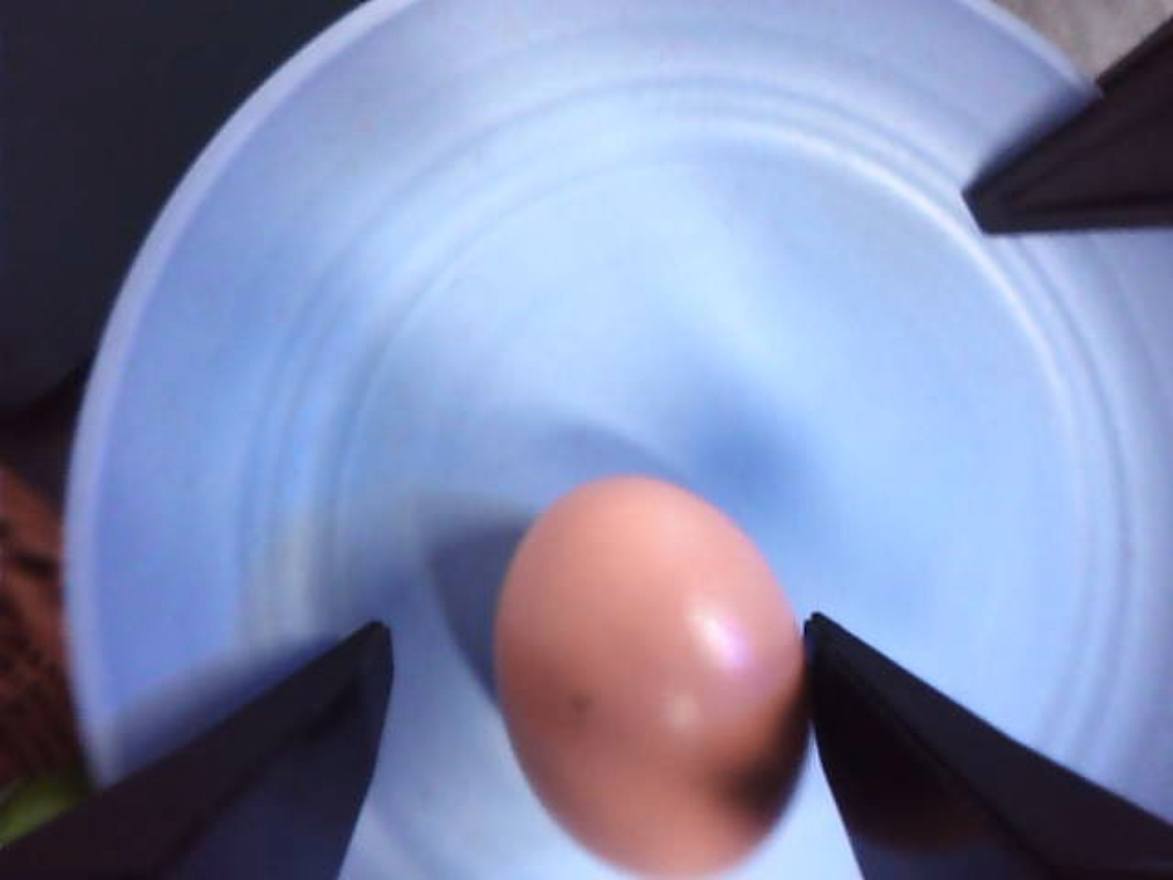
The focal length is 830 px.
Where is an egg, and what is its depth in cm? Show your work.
Position in the image: (649, 642)
Opposite edges: (497, 676), (801, 676)
Span in pixels = 801 − 497 = 304 px
Physical span ≈ 4.2 cm
Depth = focal length × physical span / span in pixels = 830 × 4.2 / 304 = 11.5 cm
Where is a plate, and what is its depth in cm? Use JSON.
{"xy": [503, 255], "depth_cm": 15.9}
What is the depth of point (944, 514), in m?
0.173
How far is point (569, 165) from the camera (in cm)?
15.9
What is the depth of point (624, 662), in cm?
10.7
